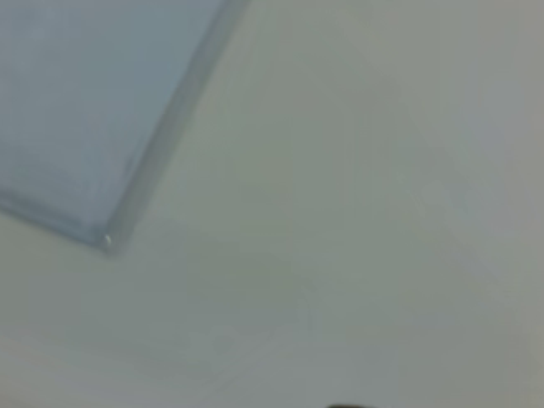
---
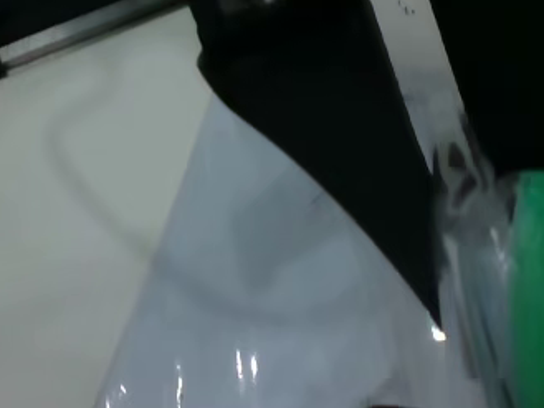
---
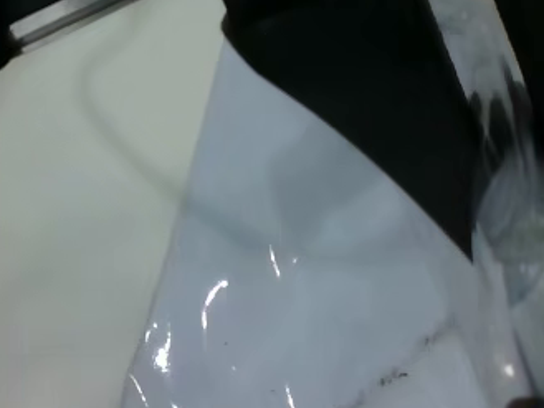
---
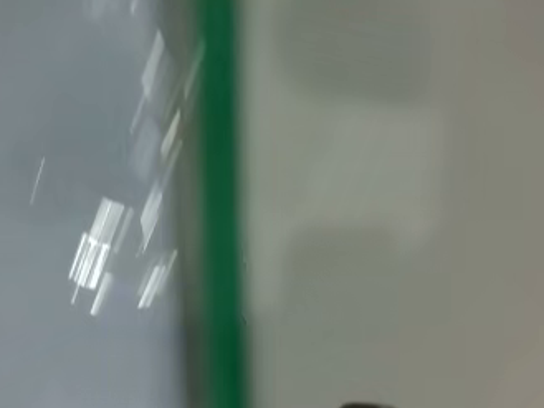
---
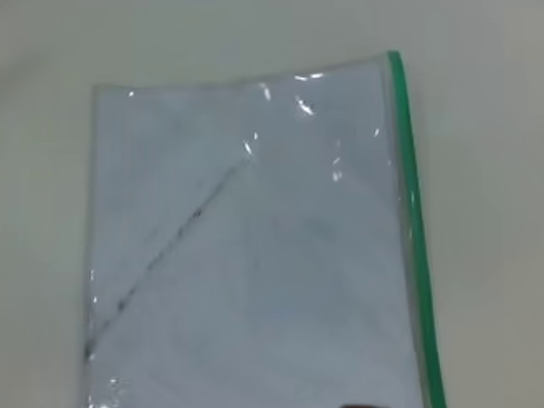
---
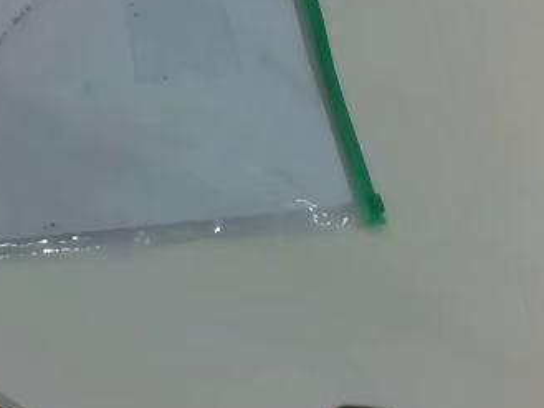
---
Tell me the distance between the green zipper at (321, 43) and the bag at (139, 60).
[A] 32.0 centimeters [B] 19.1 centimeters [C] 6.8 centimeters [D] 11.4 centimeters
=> [D] 11.4 centimeters
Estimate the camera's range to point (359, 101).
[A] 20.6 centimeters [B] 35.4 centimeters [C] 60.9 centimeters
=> [C] 60.9 centimeters
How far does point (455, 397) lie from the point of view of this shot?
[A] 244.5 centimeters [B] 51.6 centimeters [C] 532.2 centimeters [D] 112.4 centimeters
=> [B] 51.6 centimeters
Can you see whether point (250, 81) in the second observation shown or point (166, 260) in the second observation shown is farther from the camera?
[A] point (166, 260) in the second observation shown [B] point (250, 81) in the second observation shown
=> [A] point (166, 260) in the second observation shown
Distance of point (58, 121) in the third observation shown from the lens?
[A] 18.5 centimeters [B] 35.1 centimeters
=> [B] 35.1 centimeters
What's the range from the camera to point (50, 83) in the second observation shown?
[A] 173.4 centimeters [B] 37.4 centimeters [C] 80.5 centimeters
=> [B] 37.4 centimeters
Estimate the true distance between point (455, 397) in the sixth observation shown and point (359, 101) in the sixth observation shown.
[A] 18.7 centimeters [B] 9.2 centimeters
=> [A] 18.7 centimeters
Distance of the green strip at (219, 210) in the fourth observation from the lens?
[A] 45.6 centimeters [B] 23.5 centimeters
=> [B] 23.5 centimeters
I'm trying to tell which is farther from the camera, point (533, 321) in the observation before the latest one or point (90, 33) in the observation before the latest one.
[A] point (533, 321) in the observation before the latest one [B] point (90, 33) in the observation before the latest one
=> [B] point (90, 33) in the observation before the latest one
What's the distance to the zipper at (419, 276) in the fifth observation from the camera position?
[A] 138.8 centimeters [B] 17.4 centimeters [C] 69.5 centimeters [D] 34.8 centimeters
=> [C] 69.5 centimeters
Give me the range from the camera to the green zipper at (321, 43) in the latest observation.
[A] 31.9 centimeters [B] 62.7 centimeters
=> [B] 62.7 centimeters
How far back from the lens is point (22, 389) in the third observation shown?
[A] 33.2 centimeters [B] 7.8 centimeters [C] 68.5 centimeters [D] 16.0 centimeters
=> [A] 33.2 centimeters
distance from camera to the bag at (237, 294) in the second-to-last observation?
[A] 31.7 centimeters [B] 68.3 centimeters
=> [B] 68.3 centimeters
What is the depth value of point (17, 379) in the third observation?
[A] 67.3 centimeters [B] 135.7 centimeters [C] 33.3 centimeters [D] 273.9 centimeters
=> [C] 33.3 centimeters
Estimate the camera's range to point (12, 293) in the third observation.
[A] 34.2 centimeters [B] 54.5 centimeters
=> [A] 34.2 centimeters
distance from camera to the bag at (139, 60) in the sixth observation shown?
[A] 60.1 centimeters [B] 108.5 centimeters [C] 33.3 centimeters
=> [A] 60.1 centimeters
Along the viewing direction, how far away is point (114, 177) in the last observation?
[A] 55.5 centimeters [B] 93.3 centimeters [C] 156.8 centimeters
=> [A] 55.5 centimeters
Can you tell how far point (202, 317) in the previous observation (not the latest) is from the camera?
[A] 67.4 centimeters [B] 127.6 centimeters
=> [A] 67.4 centimeters
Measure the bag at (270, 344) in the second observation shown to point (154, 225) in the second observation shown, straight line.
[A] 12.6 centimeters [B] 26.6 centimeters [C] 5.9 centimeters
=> [C] 5.9 centimeters
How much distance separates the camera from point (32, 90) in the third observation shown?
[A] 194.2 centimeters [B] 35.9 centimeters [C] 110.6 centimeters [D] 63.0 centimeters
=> [B] 35.9 centimeters
